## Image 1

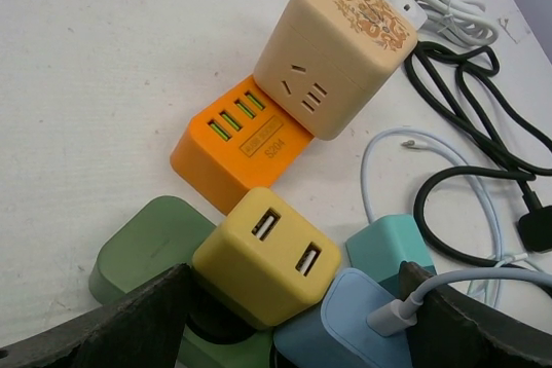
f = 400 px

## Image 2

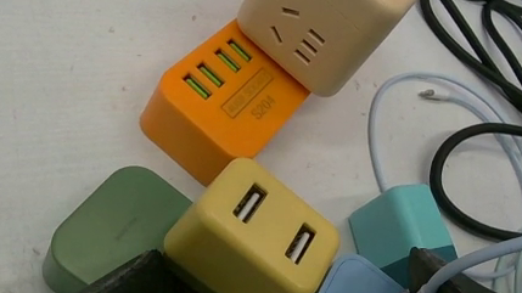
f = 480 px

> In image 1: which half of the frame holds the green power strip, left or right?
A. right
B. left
B. left
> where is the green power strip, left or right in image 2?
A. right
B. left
B. left
